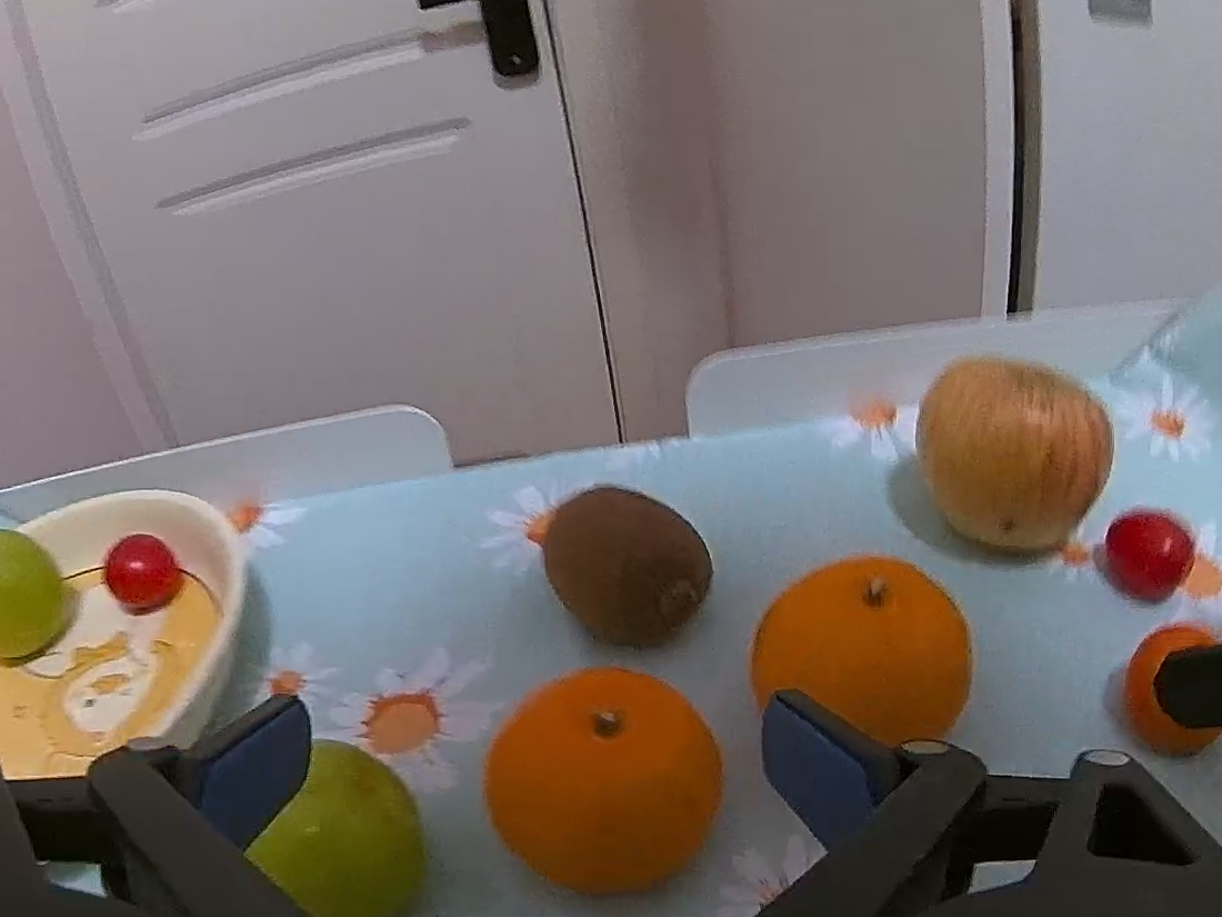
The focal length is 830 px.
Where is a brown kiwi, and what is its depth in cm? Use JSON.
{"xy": [629, 569], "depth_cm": 25.1}
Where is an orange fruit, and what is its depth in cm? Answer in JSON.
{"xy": [603, 775], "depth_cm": 17.8}
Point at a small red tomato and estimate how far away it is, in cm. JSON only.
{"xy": [141, 569], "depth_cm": 30.5}
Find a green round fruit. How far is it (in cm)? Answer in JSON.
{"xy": [344, 849], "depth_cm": 17.5}
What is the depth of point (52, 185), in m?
1.051
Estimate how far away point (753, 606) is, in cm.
26.9
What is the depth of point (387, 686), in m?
0.268
